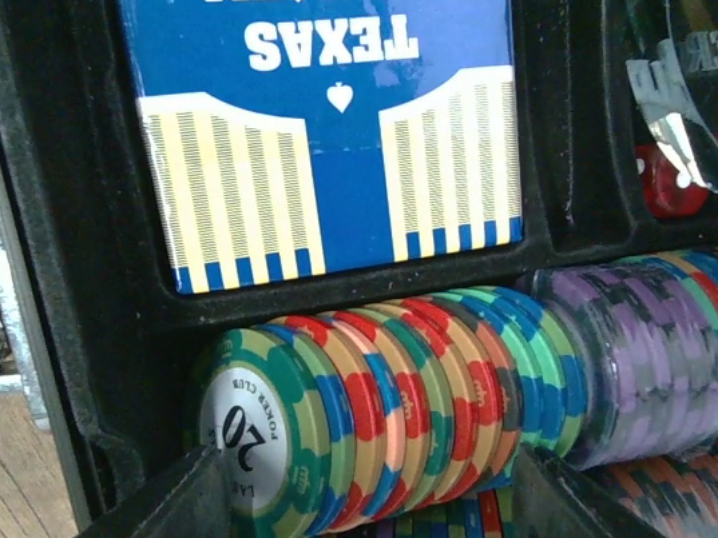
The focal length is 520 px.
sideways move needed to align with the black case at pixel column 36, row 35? left by 4.6 cm
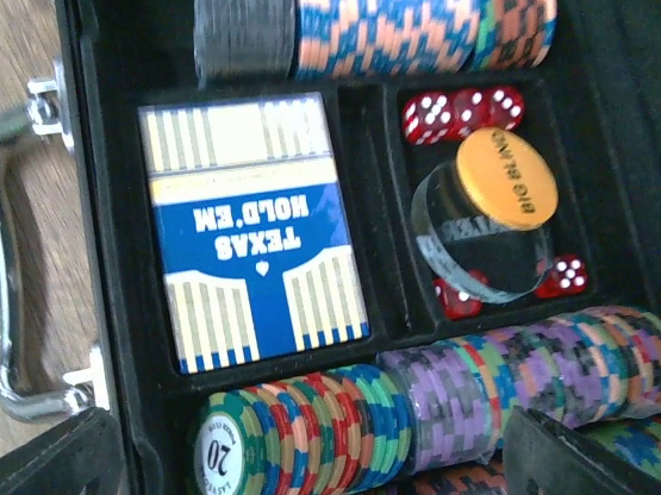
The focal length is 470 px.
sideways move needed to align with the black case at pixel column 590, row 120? right by 11.5 cm
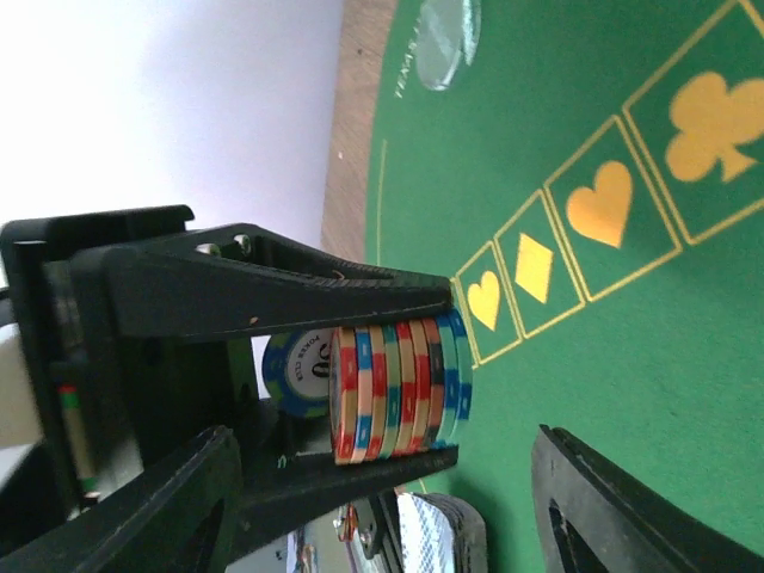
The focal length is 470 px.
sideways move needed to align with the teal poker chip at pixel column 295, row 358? left by 2.6 cm
